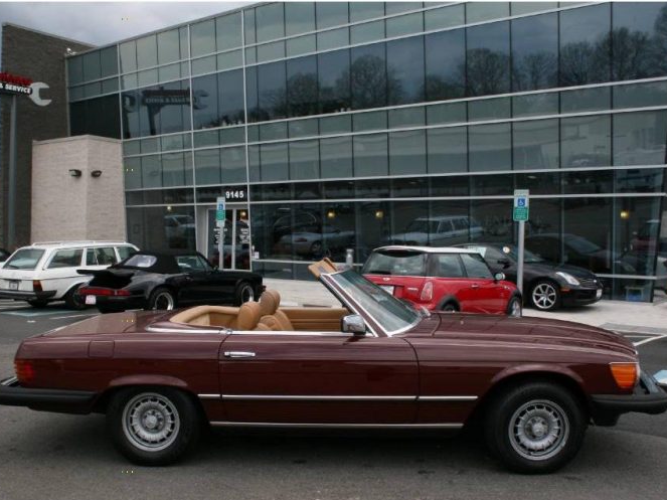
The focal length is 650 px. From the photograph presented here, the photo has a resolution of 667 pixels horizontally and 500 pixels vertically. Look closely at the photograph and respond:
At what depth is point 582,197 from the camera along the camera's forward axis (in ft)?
53.4

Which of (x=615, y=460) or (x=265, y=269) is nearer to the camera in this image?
(x=615, y=460)

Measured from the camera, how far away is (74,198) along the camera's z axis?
2631cm

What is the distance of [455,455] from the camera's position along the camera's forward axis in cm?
475

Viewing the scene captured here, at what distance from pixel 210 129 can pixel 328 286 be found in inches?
795

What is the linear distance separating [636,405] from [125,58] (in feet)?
86.0

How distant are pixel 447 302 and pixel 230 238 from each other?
1539 centimetres

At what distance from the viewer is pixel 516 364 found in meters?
4.30

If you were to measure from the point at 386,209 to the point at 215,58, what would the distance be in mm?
9117

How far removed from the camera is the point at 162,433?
4.49m

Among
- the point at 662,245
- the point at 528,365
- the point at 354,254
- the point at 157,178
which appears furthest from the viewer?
the point at 157,178

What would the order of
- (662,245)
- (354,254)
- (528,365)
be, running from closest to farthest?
(528,365) < (662,245) < (354,254)

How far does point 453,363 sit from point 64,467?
282cm

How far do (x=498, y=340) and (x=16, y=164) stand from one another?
27.3m

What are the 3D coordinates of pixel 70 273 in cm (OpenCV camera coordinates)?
(-568, 50, 1399)

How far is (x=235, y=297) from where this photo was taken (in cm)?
1425

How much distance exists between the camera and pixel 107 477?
4337 millimetres

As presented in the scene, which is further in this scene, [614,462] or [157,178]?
[157,178]

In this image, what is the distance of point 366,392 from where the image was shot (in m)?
4.32

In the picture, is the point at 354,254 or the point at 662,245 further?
the point at 354,254

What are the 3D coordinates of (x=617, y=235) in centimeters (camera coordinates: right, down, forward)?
(681, -33, 1579)

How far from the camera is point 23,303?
15.7 meters

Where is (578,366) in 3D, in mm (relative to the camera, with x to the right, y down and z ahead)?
(1616, 769, 4299)
